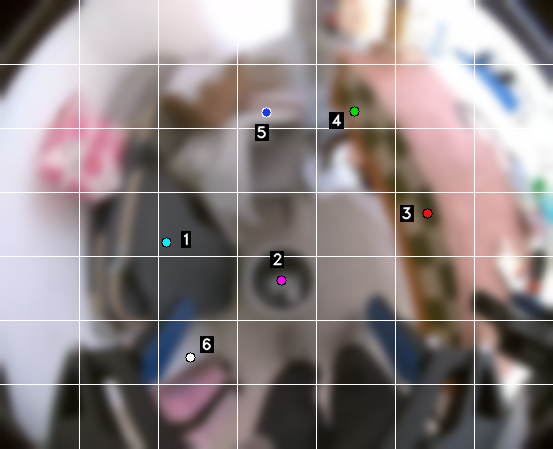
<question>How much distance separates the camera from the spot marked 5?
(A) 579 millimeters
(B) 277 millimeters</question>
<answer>A</answer>
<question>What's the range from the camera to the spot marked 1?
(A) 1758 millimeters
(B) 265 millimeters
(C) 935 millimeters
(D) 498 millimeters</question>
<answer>D</answer>
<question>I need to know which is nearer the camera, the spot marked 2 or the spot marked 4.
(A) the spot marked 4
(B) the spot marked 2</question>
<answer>A</answer>
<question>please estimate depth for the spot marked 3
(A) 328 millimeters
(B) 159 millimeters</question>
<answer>A</answer>
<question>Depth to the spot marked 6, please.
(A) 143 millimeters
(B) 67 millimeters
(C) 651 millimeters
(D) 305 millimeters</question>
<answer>C</answer>
